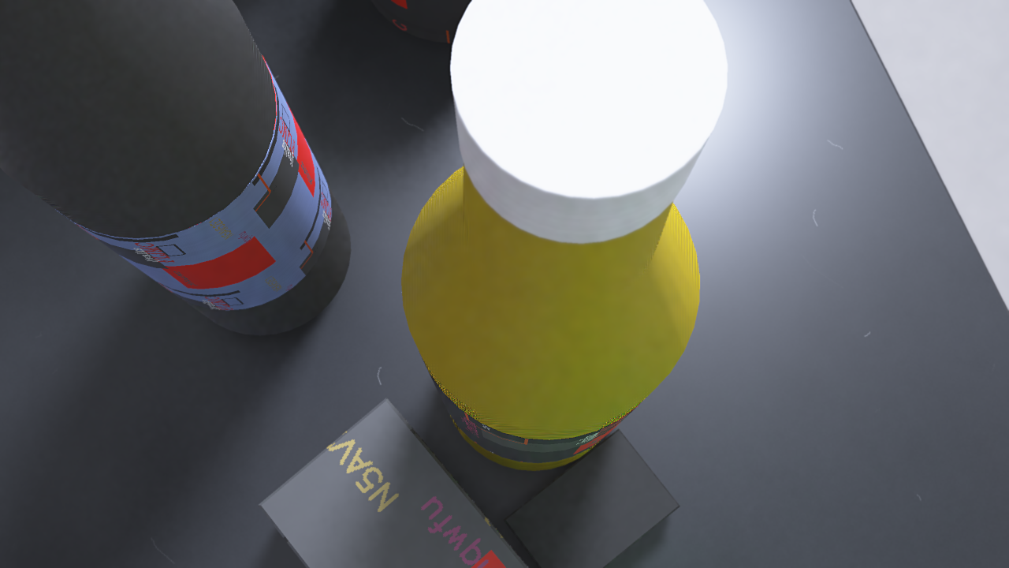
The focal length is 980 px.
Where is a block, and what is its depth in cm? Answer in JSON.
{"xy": [593, 509], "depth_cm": 30.2}
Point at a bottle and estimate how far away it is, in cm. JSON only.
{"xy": [564, 219], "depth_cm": 11.1}
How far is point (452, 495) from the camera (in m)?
0.28
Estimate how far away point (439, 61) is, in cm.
35.9
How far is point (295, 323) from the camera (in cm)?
33.1
